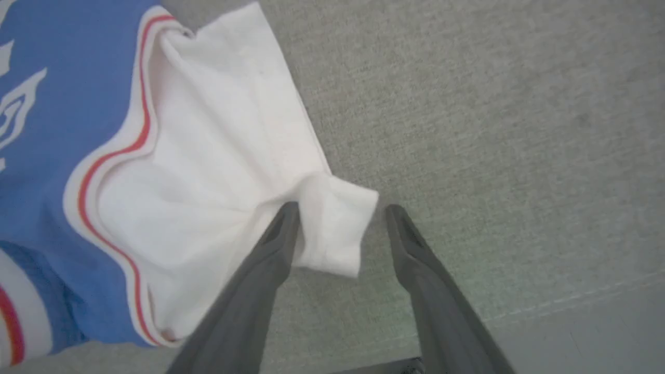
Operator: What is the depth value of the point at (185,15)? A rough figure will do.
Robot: 12 centimetres
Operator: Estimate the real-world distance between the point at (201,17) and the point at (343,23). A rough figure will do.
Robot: 7 centimetres
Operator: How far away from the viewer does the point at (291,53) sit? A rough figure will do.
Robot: 12 centimetres
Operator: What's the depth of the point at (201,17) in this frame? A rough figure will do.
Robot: 12 centimetres
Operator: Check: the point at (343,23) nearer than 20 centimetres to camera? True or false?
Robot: True
